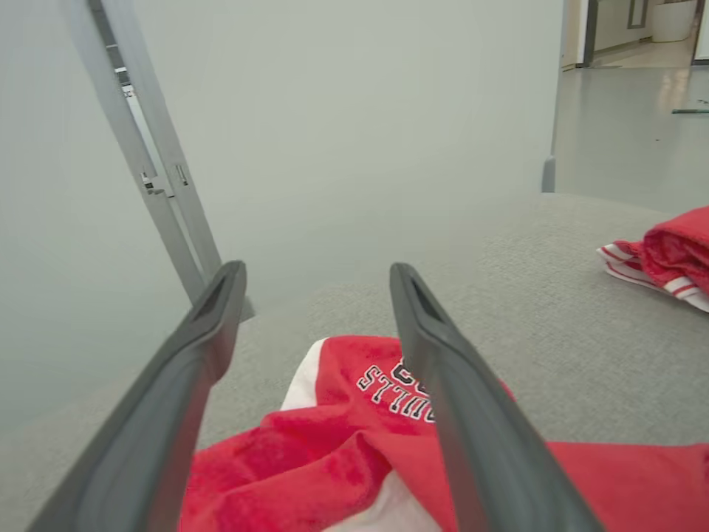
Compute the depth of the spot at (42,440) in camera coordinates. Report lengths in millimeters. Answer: 285 millimeters
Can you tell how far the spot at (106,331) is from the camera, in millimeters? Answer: 573 millimeters
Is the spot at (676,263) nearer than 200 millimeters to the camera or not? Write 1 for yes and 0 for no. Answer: 0
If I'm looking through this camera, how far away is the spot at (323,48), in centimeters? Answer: 59.7 centimeters
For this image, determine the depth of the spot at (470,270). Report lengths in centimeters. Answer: 41.5 centimeters
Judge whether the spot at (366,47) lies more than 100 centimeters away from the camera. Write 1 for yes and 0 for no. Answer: 0
